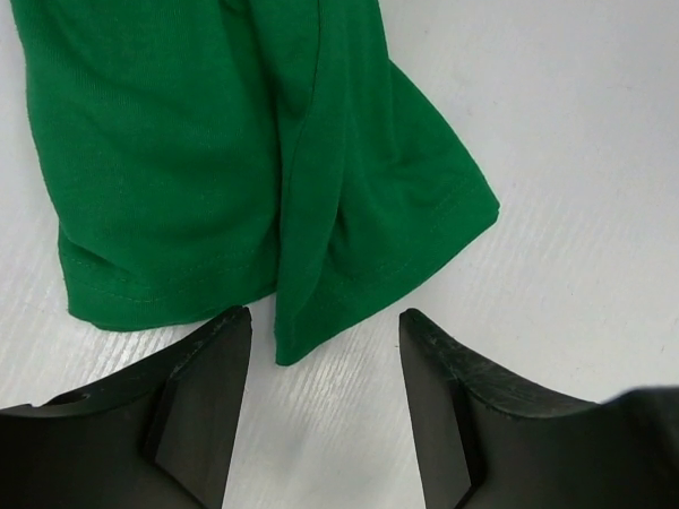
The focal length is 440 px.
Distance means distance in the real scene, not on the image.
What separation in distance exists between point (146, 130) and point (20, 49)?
60 mm

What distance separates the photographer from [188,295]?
157 mm

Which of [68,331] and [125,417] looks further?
[68,331]

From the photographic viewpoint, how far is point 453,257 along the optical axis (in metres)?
0.19

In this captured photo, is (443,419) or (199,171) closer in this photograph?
(443,419)

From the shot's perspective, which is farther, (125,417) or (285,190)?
(285,190)

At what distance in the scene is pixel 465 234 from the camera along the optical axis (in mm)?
190

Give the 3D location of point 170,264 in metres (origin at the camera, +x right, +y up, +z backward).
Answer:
(-0.057, -0.003, -0.149)

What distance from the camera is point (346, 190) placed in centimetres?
15.9

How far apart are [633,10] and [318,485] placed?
0.26 meters

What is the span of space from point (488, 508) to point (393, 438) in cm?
13.5

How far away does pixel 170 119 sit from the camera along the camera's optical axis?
136 millimetres

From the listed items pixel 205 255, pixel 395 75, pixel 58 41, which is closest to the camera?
pixel 58 41

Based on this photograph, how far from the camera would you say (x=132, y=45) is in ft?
0.42

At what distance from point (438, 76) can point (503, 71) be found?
0.03 meters

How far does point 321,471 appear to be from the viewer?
189 millimetres

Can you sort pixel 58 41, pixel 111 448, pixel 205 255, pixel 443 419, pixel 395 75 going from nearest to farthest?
pixel 111 448, pixel 443 419, pixel 58 41, pixel 205 255, pixel 395 75

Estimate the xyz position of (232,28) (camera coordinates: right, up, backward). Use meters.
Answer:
(-0.035, 0.074, -0.146)

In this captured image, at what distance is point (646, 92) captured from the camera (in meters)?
0.21

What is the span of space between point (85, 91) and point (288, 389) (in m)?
0.13

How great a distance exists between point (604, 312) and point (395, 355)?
0.11m

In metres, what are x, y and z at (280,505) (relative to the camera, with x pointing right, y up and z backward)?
(-0.025, -0.107, -0.186)

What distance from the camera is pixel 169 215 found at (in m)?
0.14
